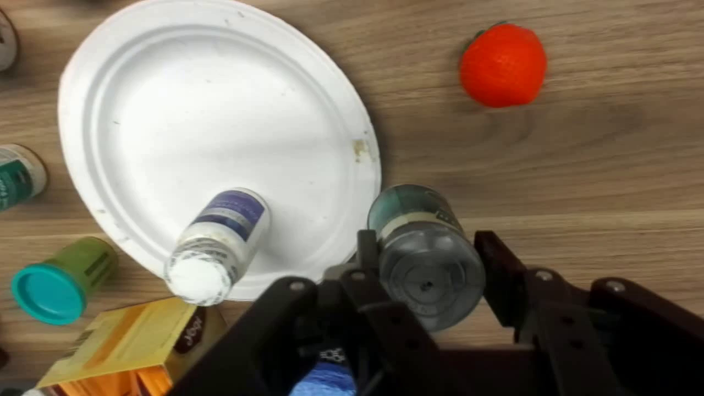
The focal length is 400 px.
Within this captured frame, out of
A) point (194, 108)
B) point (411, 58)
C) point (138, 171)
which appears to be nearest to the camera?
point (411, 58)

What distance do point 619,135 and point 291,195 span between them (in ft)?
0.733

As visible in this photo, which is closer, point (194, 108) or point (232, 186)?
point (194, 108)

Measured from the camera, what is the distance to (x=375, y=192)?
0.272 metres

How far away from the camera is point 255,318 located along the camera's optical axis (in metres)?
0.103

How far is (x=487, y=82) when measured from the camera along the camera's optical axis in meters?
0.215

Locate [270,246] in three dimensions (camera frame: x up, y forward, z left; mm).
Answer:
(-36, 315, 65)

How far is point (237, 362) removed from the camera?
0.289 feet

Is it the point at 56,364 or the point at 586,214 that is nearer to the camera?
the point at 586,214

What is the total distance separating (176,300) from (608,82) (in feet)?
1.166

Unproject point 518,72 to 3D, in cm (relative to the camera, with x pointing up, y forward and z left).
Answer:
(6.5, 20.7, -8.4)

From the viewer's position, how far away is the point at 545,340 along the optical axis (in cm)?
9.0

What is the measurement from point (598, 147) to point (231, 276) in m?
0.246

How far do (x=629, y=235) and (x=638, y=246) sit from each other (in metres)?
0.013

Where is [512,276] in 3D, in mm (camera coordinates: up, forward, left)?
(-25, 131, -52)

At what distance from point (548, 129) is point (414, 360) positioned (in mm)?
228

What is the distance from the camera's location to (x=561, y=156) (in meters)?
0.270

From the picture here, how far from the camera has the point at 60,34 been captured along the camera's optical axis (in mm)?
263

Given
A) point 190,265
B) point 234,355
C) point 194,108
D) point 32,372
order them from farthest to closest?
point 32,372 → point 194,108 → point 190,265 → point 234,355

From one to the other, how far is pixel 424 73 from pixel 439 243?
14.1 centimetres

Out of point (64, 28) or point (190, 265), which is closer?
point (190, 265)

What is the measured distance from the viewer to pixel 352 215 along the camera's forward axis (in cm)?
28.4

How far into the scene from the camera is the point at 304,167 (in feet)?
0.939
